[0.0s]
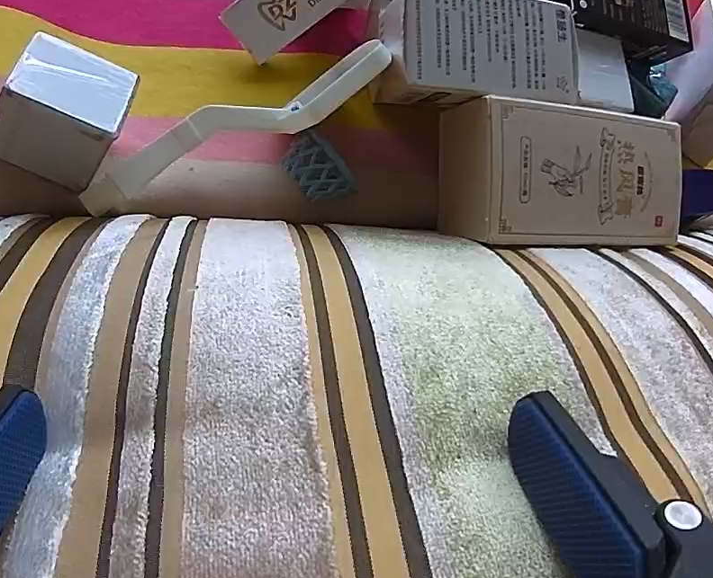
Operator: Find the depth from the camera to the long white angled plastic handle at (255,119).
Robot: 19.0 cm
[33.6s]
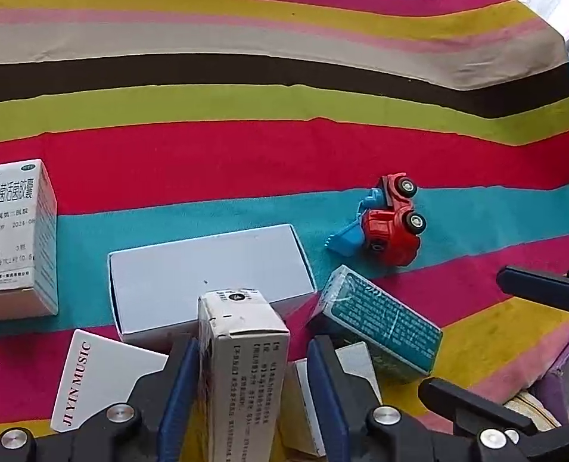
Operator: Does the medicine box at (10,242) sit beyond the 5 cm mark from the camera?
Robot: Yes
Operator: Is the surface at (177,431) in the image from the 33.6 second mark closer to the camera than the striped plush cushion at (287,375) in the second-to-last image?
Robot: Yes
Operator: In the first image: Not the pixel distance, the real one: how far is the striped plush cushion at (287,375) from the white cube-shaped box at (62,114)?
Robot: 11.7 cm
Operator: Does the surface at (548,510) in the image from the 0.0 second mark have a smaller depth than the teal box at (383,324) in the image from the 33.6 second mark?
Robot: Yes
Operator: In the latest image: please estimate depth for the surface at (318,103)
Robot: 29.0 cm
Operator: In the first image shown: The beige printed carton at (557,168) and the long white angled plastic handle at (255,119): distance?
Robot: 11.0 cm
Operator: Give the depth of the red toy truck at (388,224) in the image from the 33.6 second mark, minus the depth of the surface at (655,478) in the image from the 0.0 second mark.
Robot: 10.1 cm
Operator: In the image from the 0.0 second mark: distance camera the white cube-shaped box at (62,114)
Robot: 15.6 cm
